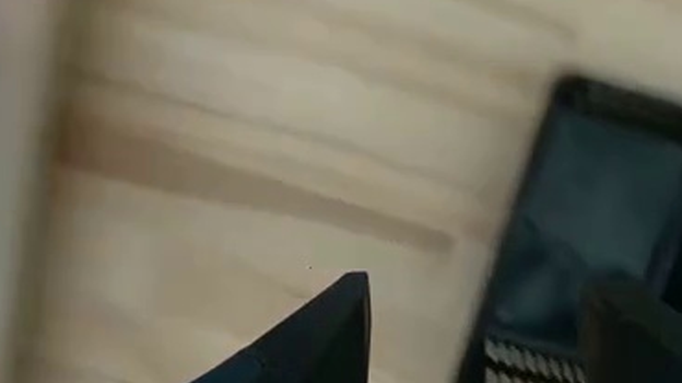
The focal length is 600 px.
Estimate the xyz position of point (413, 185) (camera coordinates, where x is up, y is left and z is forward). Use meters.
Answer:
(0.003, -0.038, 0.307)

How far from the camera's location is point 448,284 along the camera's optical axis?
0.313 m

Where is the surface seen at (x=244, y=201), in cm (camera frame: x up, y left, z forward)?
(-0.5, 4.9, 32.3)

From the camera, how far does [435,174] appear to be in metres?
0.304

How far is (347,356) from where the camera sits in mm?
83

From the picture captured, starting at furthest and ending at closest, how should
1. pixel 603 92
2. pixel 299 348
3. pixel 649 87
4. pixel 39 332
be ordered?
pixel 39 332 > pixel 649 87 > pixel 603 92 > pixel 299 348

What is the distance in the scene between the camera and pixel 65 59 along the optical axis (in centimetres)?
32.5

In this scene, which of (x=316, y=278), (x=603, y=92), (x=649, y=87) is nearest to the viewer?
(x=603, y=92)

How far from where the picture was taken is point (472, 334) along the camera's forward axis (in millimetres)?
292

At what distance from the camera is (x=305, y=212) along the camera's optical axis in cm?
31.9

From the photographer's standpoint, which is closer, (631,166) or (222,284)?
(631,166)

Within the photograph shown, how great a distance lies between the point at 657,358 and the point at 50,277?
34.1 cm

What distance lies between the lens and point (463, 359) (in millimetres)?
274

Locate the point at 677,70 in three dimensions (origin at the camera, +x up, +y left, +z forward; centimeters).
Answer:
(6.0, -16.6, 27.5)

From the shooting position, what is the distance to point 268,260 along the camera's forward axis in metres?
0.327

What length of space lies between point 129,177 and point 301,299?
11.0cm

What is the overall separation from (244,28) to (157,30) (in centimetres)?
4.4

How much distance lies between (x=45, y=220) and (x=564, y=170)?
27.6cm

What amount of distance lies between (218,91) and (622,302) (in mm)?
260

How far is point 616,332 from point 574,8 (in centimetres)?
23.6

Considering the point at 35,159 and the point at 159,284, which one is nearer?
the point at 35,159

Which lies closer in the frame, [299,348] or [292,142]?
[299,348]

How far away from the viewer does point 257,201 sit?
322mm
